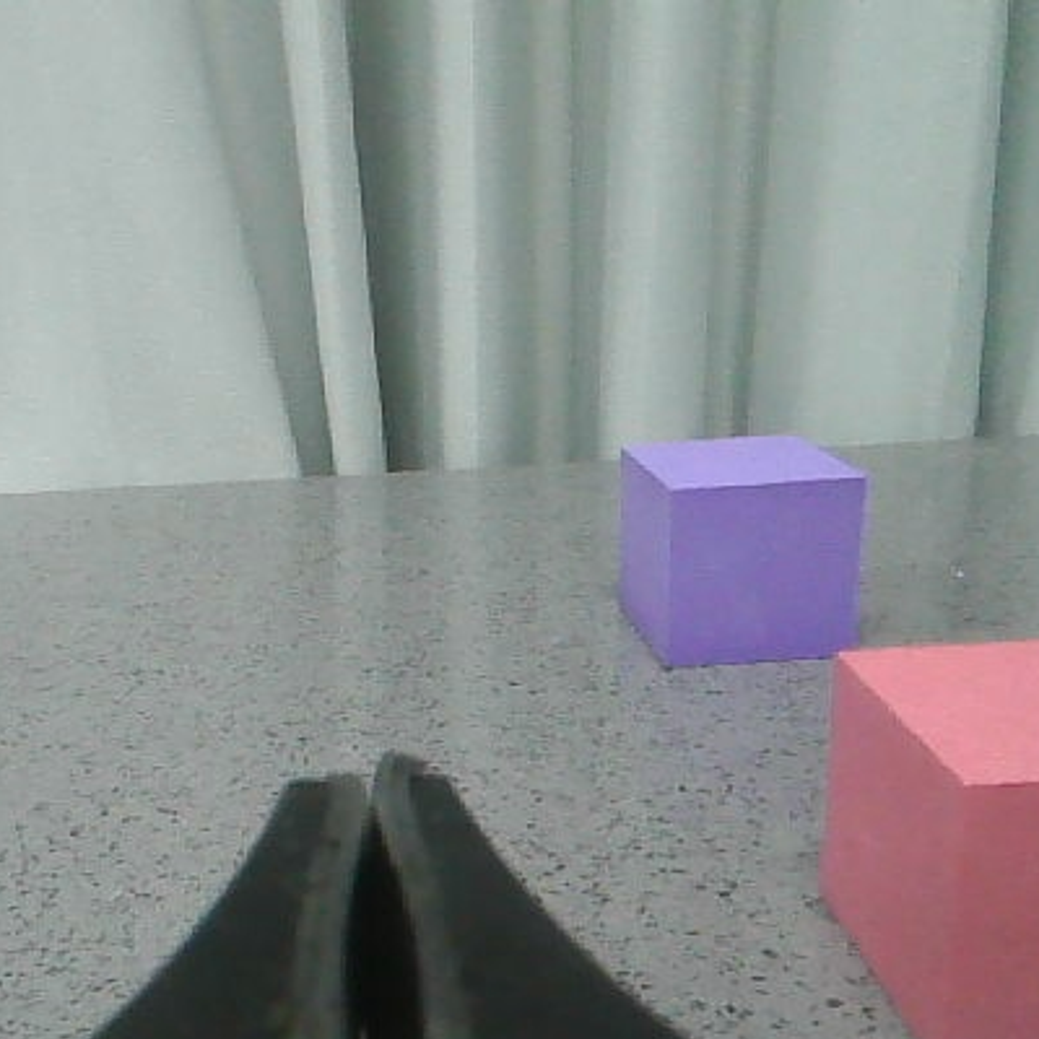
Q1. 6 inches of clearance, enough for the purple cube at pixel (744,546)?
A1. yes

Q2. Distance from camera: which is greater, the purple cube at pixel (744,546) or the pink-red cube at pixel (1024,842)?
A2. the purple cube

